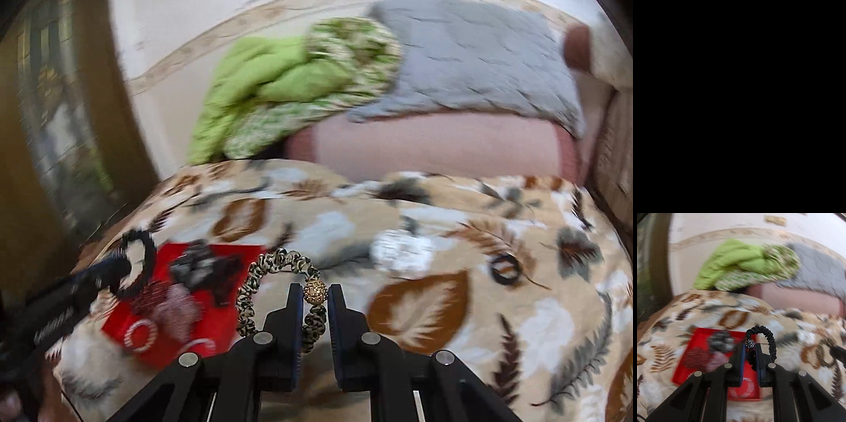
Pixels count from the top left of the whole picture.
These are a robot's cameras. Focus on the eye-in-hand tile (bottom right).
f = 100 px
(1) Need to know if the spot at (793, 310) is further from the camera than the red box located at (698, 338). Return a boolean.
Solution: true
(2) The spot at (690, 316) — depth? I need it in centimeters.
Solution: 47.8 cm
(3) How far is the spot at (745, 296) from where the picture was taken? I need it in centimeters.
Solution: 56.7 cm
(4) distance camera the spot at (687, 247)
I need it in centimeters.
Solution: 71.0 cm
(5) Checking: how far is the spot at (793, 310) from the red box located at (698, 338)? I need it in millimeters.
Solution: 525 mm
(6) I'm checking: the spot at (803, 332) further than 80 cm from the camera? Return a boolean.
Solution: false
